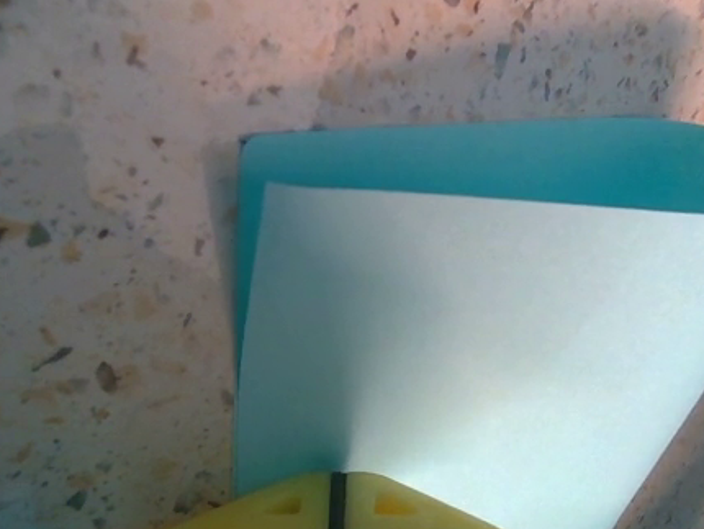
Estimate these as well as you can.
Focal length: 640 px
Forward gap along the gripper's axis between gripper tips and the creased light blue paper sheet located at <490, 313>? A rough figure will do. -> ~8 millimetres
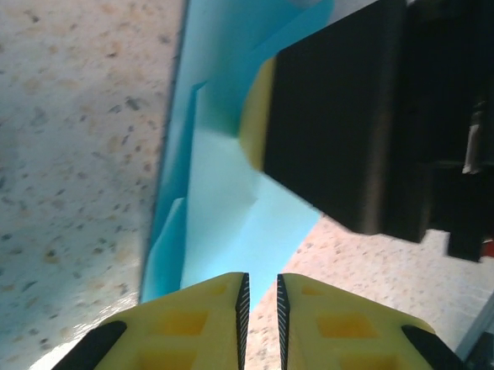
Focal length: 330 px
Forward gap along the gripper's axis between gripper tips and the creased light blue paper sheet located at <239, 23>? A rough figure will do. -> ~82 millimetres
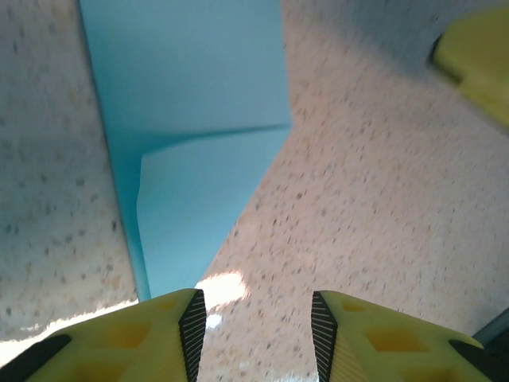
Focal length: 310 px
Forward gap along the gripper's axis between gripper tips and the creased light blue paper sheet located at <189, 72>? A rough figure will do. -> ~85 millimetres
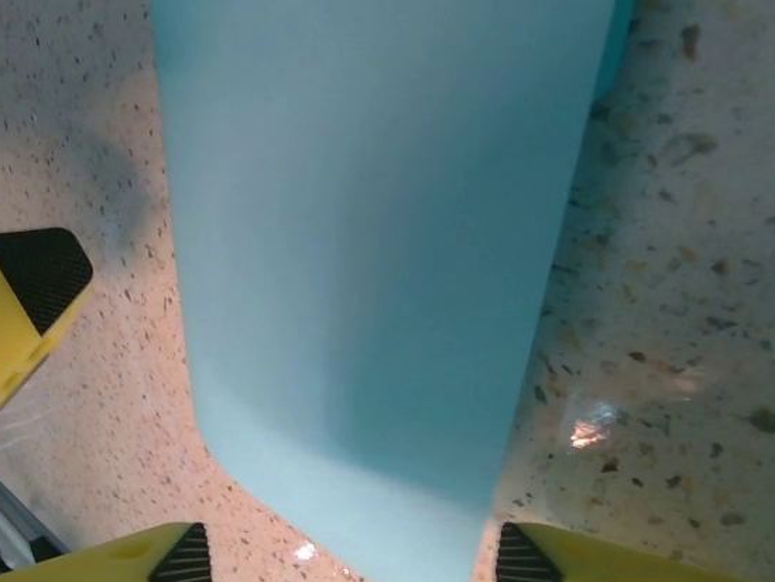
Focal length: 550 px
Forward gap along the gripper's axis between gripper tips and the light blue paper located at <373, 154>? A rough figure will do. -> ~36 millimetres
